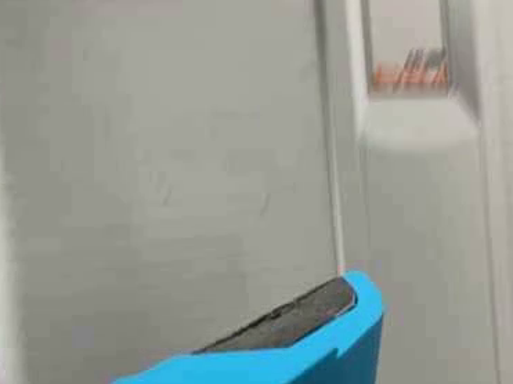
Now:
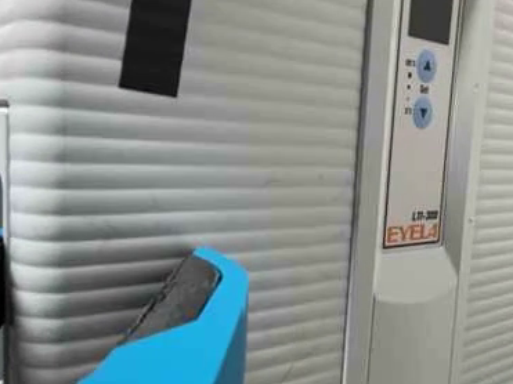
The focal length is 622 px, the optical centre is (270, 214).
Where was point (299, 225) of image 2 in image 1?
[255, 64]
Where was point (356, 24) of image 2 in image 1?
out of view
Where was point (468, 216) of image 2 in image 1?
[482, 59]
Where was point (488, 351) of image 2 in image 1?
out of view
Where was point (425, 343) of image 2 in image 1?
[446, 202]
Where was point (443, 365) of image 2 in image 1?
[478, 231]
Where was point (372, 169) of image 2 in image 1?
[338, 7]
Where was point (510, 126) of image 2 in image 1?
out of view
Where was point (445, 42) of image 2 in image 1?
out of view
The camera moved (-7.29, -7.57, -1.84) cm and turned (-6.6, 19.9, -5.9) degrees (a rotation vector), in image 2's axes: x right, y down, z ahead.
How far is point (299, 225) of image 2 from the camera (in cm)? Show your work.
In image 1: (255, 64)
Lens distortion: small
With the camera's turn undone = (255, 64) rotated by (6.6, -19.9, 5.9) degrees = (45, -41)
Shift in y = -41 - 225 = -266 px
Pixels from centre = -41 - 214 = -255 px
Depth = (focal length * move down - pixels from centre * move ahead) / shift = (622 * (-7.57) - (-255) * (-1.84)) / (-266) = (-4708.54 - 469.2) / (-266) = -5177.74 / (-266) = 19.5 cm
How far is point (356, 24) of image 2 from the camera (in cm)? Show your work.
In image 1: out of view, so can't triangulate
Estimated depth ≈ 19.6 cm
